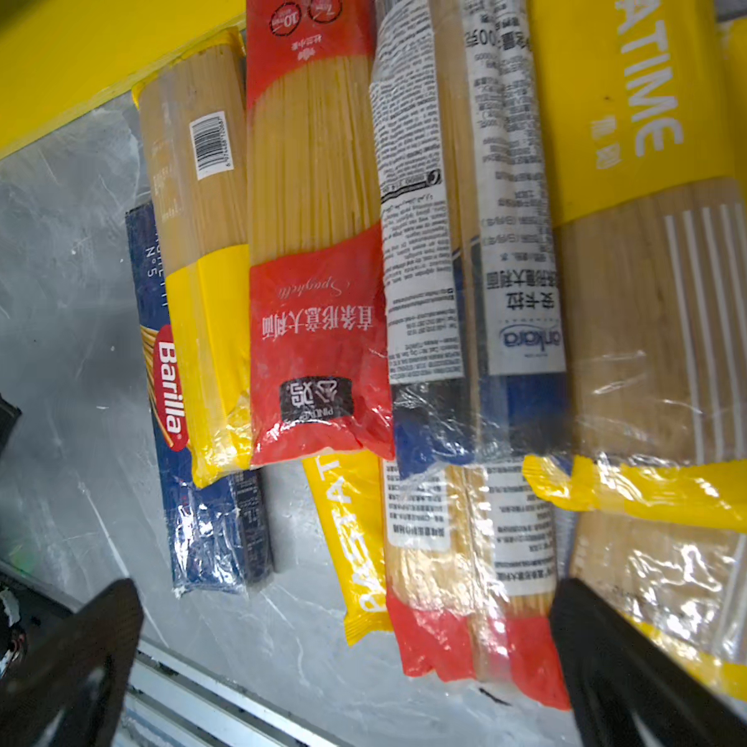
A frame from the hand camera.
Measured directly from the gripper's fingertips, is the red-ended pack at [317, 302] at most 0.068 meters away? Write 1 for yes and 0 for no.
0
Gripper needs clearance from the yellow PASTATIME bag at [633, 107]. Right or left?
left
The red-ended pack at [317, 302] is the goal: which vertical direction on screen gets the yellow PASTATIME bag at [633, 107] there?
down
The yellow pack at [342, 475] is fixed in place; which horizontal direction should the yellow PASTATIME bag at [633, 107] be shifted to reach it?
left
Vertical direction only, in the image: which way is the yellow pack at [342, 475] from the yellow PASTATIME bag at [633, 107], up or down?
down
